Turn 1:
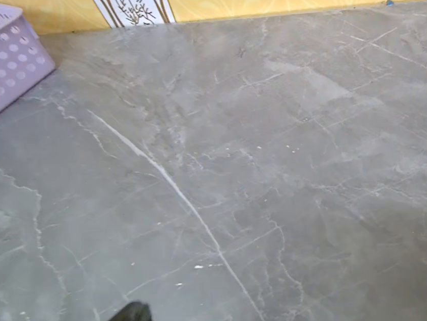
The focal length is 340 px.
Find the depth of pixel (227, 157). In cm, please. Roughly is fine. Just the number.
34

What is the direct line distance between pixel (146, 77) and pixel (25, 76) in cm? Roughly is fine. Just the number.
17

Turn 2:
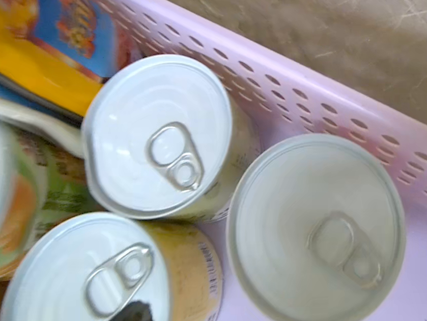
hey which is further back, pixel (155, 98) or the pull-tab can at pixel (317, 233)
pixel (155, 98)

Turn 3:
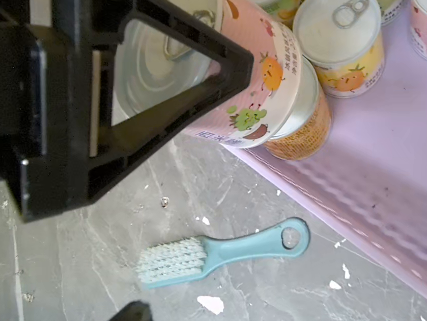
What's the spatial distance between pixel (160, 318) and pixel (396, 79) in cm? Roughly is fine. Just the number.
30

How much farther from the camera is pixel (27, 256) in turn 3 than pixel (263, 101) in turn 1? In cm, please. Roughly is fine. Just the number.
6

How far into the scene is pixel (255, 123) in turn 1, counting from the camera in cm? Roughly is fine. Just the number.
36

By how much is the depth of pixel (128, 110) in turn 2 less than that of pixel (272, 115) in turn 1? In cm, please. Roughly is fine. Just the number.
18

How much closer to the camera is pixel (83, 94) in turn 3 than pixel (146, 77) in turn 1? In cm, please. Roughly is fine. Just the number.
39

